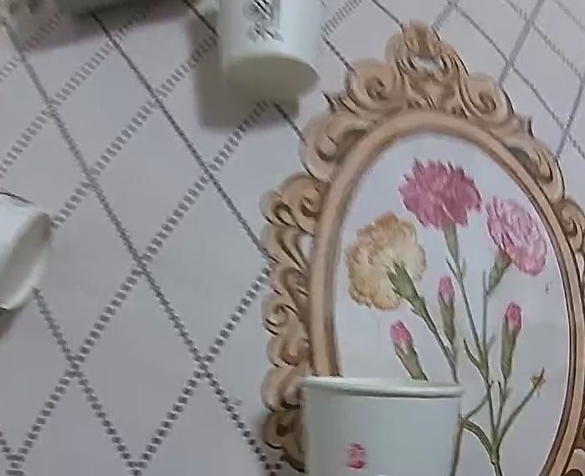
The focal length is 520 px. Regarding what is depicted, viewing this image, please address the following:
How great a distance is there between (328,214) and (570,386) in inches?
6.83

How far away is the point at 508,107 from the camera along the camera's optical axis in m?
0.325

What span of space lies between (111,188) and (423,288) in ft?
0.597

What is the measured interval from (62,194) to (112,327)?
0.086 m

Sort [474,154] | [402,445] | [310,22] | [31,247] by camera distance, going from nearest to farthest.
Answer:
1. [402,445]
2. [31,247]
3. [310,22]
4. [474,154]

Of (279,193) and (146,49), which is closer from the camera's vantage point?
(279,193)

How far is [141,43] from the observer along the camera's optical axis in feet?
1.047

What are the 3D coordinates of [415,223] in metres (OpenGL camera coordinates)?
(0.069, 0.010, -0.287)

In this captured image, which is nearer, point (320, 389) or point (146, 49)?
point (320, 389)

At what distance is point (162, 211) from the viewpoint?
27.7 cm

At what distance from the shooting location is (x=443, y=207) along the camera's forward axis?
0.292m

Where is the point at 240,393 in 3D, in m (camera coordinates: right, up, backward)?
(-0.026, -0.077, -0.246)

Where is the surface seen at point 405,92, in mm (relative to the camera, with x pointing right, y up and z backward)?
(72, 96, -319)

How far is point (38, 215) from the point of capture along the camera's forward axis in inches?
9.15

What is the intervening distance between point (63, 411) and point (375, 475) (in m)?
0.162

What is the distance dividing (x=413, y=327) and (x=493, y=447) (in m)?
0.080

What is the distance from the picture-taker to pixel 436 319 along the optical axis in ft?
0.879

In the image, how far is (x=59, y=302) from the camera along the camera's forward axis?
0.836 ft

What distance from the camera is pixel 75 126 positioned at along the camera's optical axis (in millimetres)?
294

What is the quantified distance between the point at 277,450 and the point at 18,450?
138 mm

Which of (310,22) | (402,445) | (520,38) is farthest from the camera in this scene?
(520,38)

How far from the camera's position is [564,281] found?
0.284m

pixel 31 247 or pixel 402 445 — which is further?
pixel 31 247
